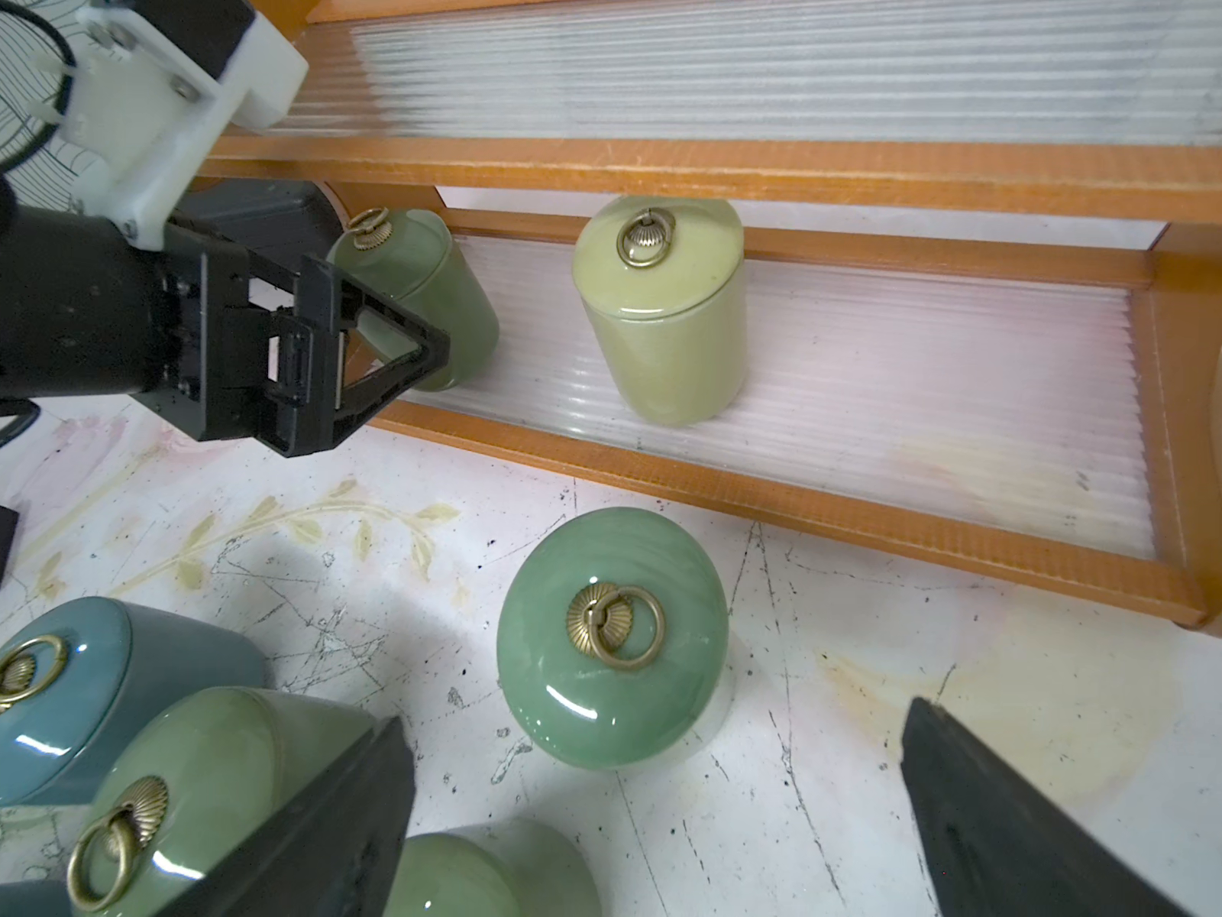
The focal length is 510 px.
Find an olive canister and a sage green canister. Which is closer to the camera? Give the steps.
Olive canister: at (657, 250), depth ≈ 21.6 cm
Sage green canister: at (398, 253), depth ≈ 27.0 cm
Compare the depths: 21.6 < 27.0
Answer: olive canister
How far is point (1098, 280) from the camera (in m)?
0.280
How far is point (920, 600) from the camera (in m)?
0.236
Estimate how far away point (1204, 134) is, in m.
0.132
